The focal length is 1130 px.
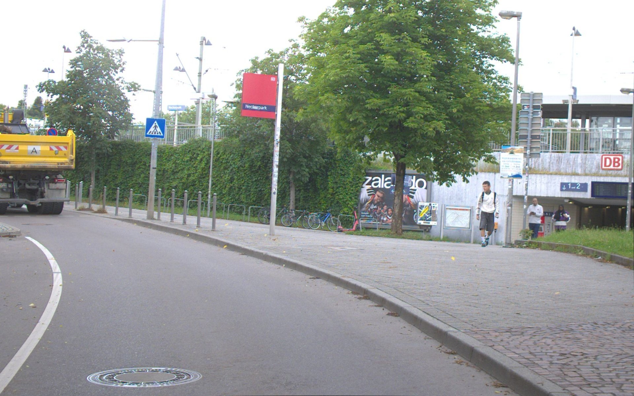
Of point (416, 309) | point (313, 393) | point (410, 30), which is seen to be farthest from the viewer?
point (410, 30)

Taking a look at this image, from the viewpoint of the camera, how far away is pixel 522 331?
1067 cm

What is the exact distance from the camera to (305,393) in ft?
26.5

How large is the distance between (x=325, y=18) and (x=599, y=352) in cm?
2888

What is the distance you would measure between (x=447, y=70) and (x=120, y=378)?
30489mm

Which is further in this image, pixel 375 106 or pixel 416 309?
pixel 375 106

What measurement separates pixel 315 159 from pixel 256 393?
155ft

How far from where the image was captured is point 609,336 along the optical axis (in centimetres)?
1047

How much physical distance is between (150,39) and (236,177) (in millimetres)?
25568

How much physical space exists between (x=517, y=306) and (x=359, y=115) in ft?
77.0

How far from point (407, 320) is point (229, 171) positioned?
4817cm

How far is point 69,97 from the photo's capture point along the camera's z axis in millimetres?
61291

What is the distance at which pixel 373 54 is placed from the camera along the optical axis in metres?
37.3

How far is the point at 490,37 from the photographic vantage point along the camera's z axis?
39.6 metres

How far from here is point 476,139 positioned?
126 ft

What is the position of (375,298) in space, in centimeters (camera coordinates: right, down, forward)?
(76, 129, 1416)

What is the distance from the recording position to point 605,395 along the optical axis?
24.8ft

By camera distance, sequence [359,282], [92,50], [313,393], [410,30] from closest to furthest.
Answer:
1. [313,393]
2. [359,282]
3. [410,30]
4. [92,50]

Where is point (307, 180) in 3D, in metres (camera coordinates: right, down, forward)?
(-0.34, -0.65, 56.30)

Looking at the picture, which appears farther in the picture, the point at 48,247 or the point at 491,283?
the point at 48,247

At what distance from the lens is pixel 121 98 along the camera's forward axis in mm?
61128

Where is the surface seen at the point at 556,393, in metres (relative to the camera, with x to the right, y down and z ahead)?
(1.63, 1.34, 7.66)

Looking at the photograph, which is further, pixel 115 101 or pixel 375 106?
pixel 115 101
